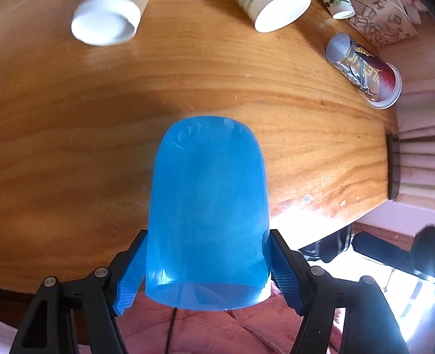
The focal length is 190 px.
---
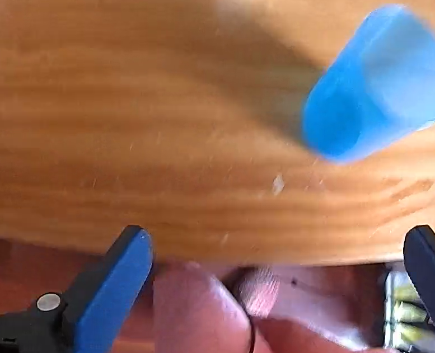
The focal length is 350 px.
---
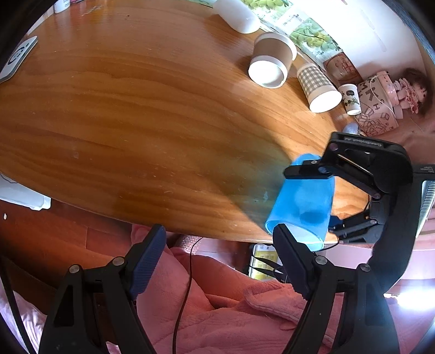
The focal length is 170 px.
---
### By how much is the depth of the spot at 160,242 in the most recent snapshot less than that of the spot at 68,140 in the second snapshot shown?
12.5 cm

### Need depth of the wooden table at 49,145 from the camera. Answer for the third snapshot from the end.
approx. 10.6 cm

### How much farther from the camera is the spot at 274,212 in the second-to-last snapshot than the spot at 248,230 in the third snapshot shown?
5.3 cm

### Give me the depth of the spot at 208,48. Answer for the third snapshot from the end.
approx. 14.8 cm

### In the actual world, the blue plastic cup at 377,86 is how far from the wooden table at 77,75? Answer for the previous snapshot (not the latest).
approx. 20.6 cm

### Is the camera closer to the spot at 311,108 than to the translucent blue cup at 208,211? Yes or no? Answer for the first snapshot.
no

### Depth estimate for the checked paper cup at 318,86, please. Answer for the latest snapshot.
approx. 23.4 cm

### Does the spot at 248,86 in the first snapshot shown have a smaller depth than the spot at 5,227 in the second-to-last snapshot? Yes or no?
yes

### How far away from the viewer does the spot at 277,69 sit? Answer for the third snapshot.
approx. 18.1 cm

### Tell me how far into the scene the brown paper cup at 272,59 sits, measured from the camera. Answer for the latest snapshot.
approx. 17.4 cm

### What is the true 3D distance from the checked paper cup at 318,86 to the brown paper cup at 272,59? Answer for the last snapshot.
approx. 12.5 cm

